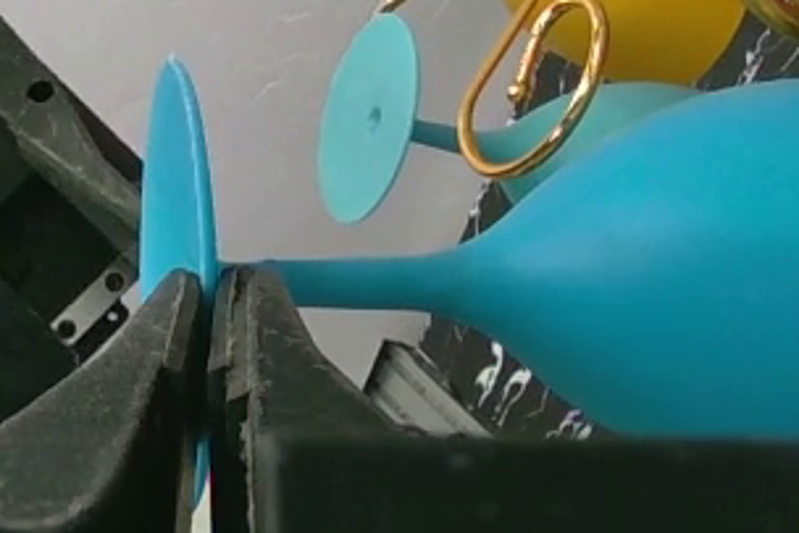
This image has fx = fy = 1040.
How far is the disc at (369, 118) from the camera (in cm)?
36.2
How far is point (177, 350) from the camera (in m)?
0.11
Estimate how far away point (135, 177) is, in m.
0.29
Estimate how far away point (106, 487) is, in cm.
6.8
